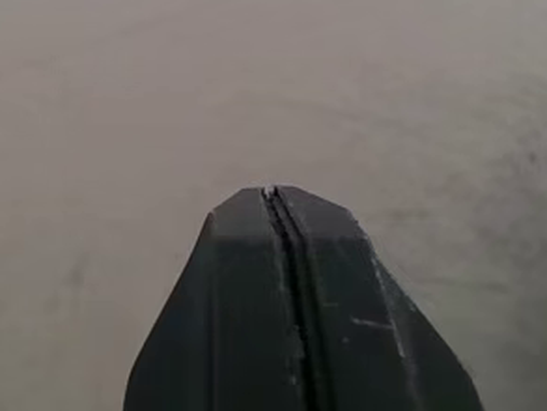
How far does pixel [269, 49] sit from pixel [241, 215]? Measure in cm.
approximately 22.4 cm

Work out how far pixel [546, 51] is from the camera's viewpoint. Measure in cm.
approximately 33.1 cm

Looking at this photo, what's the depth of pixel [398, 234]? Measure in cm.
approximately 21.1 cm

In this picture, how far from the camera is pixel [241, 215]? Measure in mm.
approximately 84 mm

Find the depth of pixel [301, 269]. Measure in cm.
approximately 7.4 cm

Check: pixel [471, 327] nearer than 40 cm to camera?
yep

